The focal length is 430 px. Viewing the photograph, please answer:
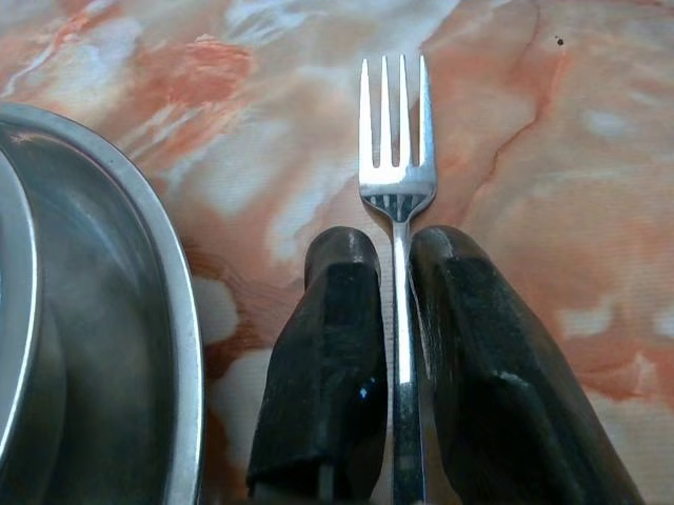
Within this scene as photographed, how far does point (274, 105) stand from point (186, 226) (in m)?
0.055

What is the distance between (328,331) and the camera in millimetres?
63

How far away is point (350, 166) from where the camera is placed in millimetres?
136

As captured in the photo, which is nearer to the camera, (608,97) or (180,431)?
(180,431)

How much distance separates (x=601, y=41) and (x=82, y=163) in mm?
176

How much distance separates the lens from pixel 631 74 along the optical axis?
0.143 m

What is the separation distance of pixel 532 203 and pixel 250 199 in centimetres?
8.4

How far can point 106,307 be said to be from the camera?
117 mm

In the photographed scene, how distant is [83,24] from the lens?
0.201m

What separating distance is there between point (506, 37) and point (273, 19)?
9.6cm

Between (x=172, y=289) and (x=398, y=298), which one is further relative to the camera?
(x=398, y=298)

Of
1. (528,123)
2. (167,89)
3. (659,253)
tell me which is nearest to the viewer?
(659,253)

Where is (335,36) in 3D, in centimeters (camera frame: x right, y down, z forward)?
(0.1, -8.5, 17.2)

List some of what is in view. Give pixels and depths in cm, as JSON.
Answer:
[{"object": "bright silver fork", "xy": [397, 183], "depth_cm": 12.8}]

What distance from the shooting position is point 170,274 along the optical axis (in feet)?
0.287

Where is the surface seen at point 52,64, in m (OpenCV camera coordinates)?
(-0.125, -0.080, 0.189)

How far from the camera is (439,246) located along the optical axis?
0.286 feet

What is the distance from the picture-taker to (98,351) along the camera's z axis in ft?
0.357
